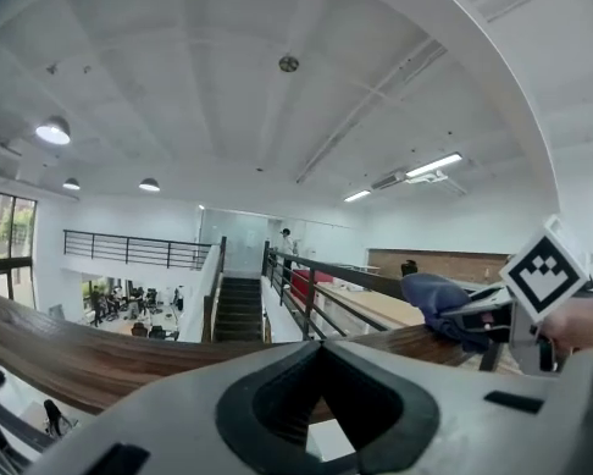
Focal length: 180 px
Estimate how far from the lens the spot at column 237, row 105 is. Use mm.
3127 mm

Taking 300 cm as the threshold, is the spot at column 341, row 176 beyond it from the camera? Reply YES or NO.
YES

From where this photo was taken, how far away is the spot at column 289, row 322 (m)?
2.400 m

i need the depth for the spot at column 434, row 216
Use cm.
405.5 cm

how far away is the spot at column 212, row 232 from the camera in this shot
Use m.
7.078 m

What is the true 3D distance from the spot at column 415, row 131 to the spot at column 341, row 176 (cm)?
273.0 cm

